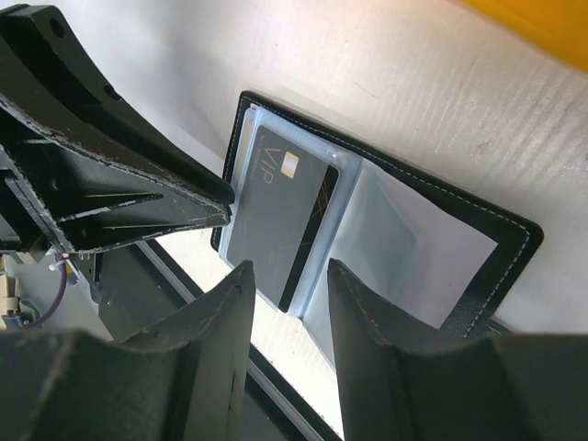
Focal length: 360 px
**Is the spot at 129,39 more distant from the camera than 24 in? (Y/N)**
N

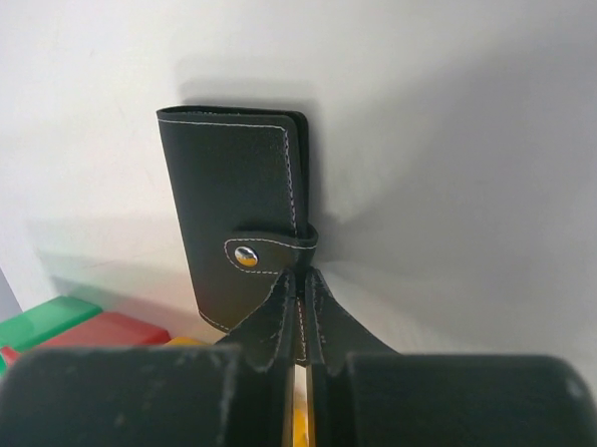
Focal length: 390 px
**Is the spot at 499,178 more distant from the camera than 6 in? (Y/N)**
N

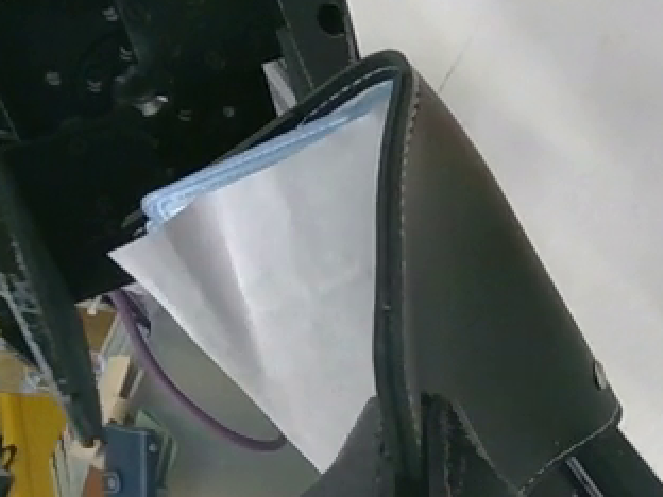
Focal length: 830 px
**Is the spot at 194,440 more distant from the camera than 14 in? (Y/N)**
Y

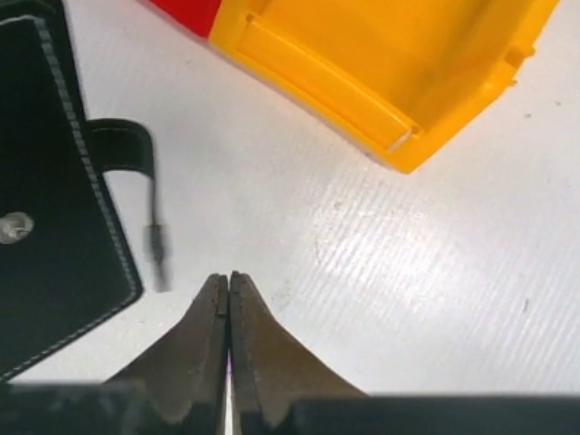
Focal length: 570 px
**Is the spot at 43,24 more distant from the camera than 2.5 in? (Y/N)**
Y

